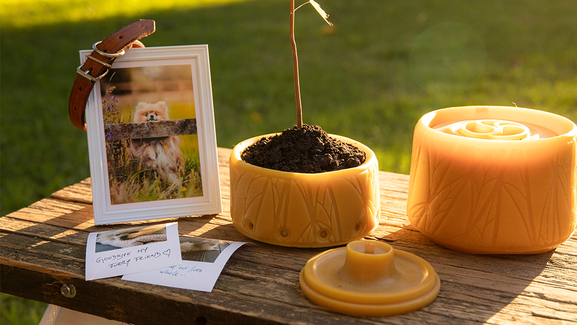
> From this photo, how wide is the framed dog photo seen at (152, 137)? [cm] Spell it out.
Sixteen centimetres.
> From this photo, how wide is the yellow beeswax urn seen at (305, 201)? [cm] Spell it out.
Seventeen centimetres.
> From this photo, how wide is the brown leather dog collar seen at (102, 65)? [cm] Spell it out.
Three centimetres.
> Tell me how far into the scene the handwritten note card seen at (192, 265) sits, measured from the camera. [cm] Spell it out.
Seventy centimetres.
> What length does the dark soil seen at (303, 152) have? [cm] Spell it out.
Fourteen centimetres.
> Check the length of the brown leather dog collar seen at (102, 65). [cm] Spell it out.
Fourteen centimetres.
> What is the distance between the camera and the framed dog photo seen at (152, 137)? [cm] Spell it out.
Eighty-two centimetres.
